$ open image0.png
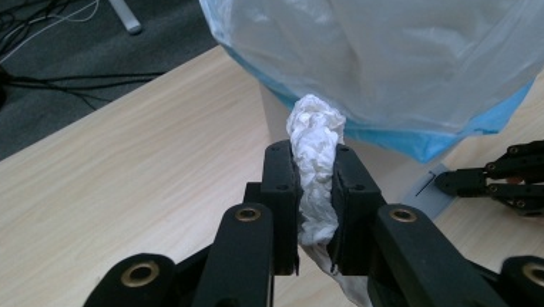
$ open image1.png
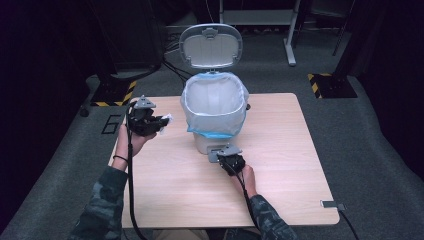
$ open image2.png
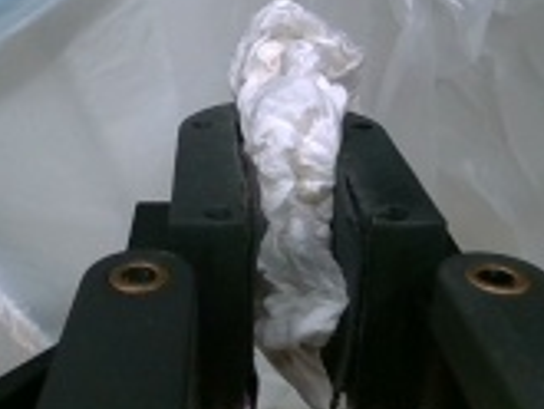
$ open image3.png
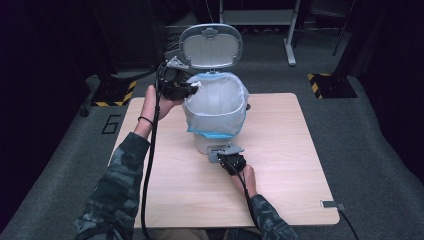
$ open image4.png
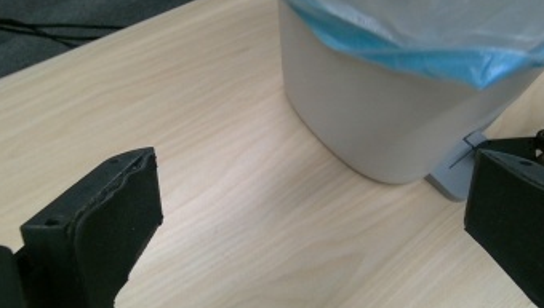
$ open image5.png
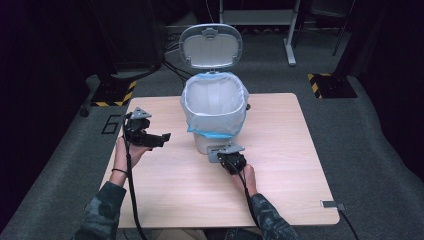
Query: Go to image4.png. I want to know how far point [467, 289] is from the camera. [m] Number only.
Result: 0.253
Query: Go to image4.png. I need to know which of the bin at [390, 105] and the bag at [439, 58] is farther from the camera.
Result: bin
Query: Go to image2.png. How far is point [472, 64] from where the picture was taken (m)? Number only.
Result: 0.257
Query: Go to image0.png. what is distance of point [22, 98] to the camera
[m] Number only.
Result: 1.380
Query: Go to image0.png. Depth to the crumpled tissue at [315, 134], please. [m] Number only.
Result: 0.107
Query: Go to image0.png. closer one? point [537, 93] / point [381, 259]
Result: point [381, 259]
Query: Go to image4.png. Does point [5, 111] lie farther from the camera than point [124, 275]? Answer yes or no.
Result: Yes
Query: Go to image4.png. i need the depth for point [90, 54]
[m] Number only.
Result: 0.397
